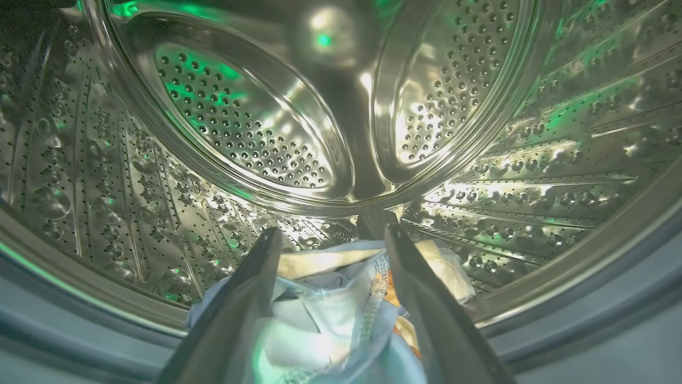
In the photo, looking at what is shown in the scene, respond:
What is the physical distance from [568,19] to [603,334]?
302mm

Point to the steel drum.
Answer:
[240,133]

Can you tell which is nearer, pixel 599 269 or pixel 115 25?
pixel 599 269

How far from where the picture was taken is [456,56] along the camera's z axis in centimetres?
32.6

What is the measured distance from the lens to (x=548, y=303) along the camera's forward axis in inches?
5.51

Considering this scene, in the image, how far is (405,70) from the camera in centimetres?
34.3

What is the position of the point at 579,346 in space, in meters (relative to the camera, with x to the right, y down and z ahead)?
(0.117, 0.079, 0.119)

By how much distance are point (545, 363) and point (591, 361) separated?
2.0cm

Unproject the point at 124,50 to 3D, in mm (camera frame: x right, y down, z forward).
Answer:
(-223, -140, 264)

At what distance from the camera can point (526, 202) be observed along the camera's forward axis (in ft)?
0.92

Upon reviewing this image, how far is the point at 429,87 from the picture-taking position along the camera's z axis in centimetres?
35.0

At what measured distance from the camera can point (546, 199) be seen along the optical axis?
26.2 centimetres

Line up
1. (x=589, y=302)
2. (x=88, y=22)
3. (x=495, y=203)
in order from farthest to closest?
(x=495, y=203) > (x=88, y=22) > (x=589, y=302)

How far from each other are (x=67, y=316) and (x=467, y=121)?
1.358 ft

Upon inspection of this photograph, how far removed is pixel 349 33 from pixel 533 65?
21.7 cm

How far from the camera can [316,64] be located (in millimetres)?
329

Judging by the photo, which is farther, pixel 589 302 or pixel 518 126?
pixel 518 126

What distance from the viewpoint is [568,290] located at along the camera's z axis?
0.447ft
